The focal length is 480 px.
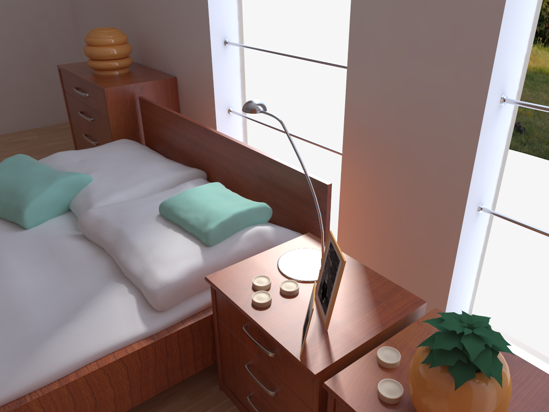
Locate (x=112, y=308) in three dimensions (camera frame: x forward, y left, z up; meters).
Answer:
(1.33, 0.45, -0.29)

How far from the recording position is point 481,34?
4.00 ft

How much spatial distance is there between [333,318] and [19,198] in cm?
131

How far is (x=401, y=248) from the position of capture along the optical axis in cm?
166

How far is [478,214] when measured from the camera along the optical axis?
147cm

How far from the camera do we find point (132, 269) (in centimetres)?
143

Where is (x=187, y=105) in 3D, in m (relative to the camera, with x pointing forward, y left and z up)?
(2.63, 0.48, 0.55)

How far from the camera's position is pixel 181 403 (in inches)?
56.4

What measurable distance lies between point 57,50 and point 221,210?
2.98m

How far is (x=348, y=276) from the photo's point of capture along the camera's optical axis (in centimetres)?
128

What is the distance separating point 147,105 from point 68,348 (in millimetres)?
1508

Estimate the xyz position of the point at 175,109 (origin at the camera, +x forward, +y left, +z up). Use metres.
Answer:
(2.69, 0.56, 0.55)

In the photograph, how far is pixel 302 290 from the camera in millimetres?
1225

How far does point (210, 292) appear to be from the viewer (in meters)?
1.31

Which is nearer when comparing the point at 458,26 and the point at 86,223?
the point at 458,26

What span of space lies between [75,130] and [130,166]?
1.25 metres

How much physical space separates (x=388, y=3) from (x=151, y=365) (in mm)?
1239

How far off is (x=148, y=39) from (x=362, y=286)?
2.16m

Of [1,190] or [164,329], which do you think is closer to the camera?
[164,329]

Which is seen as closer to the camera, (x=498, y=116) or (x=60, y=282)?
(x=498, y=116)

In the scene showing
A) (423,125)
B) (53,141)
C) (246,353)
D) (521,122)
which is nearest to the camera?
(246,353)

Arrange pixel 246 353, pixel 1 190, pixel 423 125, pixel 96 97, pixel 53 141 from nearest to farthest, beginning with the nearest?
pixel 246 353, pixel 423 125, pixel 1 190, pixel 96 97, pixel 53 141

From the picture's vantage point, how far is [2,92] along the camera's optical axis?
11.9ft
